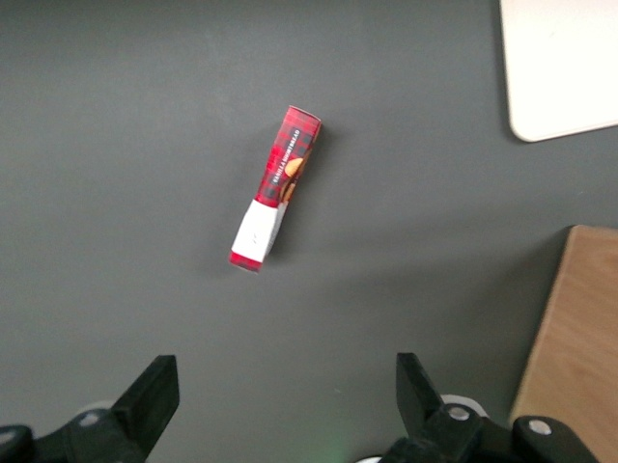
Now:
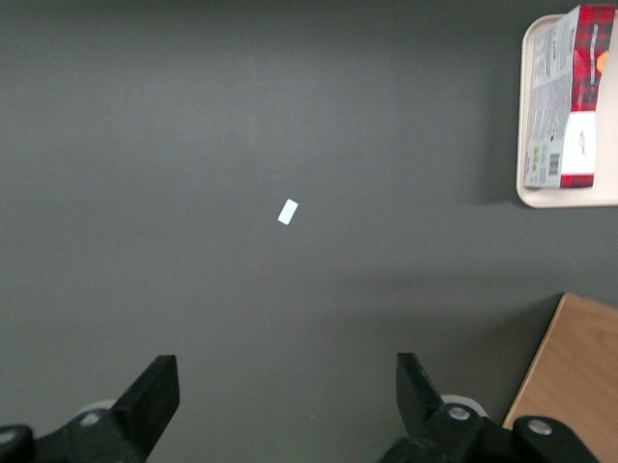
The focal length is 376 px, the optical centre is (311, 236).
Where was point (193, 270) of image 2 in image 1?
[190, 267]
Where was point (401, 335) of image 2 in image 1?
[413, 295]
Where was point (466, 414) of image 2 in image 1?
on the gripper
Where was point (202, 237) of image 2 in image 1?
[192, 232]
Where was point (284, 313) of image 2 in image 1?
[291, 295]
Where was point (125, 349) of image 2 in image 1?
[136, 359]
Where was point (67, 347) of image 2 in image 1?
[76, 367]
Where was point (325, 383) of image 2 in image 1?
[345, 356]
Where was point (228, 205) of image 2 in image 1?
[213, 194]
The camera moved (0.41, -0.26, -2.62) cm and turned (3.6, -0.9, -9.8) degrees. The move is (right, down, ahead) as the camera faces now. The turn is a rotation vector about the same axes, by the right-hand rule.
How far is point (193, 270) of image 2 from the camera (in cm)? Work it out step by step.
Same point in image 1: (190, 267)
Lens distortion: small
With the camera's turn undone = (190, 267) rotated by (-3.6, 0.9, 9.8) degrees = (190, 270)
Parallax in x = 190 - 193 = -3 px, too small to triangulate
Estimated depth ~ 60.6 cm
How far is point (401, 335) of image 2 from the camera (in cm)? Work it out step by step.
Same point in image 1: (413, 295)
Lens distortion: small
With the camera's turn undone = (413, 295) rotated by (-3.6, 0.9, 9.8) degrees = (407, 337)
Parallax in x = 407 - 401 = 6 px, too small to triangulate
Estimated depth ~ 60.5 cm
